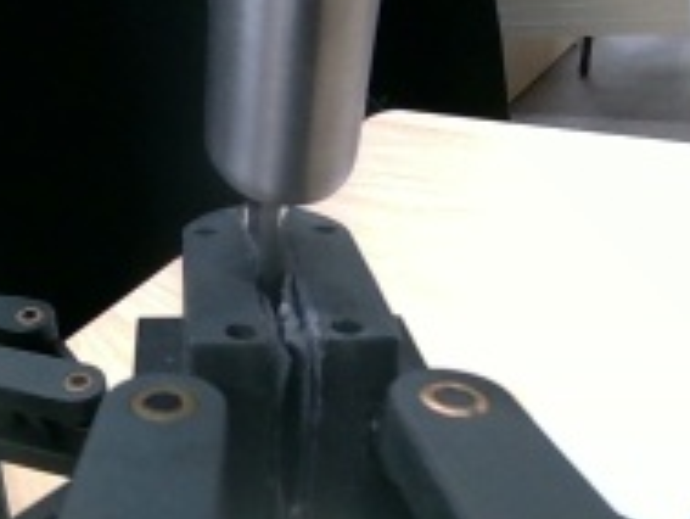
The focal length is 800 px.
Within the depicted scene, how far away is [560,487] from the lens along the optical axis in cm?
6.7

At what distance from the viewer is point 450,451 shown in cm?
7.0

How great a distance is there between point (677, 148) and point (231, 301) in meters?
0.51

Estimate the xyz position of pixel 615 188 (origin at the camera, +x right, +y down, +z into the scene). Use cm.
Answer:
(16.3, -4.5, 53.0)

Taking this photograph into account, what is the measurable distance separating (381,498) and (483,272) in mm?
420

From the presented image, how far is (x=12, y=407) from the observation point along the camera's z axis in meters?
0.14

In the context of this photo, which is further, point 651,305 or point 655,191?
point 655,191

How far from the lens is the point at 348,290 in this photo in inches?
3.64

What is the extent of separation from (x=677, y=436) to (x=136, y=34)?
48.39 inches

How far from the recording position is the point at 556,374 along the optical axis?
1.360ft

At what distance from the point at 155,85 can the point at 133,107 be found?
62 mm

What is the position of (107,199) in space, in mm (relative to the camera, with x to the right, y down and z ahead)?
(-426, -108, 1376)

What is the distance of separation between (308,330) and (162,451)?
27mm

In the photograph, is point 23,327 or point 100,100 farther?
point 100,100

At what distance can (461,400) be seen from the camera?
0.258 feet

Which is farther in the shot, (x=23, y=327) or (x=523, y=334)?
(x=523, y=334)

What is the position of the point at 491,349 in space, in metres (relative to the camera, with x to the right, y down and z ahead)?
(0.073, 0.046, 0.441)

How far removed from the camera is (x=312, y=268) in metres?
0.10

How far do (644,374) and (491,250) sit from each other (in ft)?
0.46

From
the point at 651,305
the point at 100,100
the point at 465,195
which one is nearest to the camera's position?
the point at 651,305

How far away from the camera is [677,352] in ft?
1.32

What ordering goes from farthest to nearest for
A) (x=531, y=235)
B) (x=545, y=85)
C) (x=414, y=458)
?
(x=545, y=85)
(x=531, y=235)
(x=414, y=458)

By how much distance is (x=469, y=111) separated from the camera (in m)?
1.55
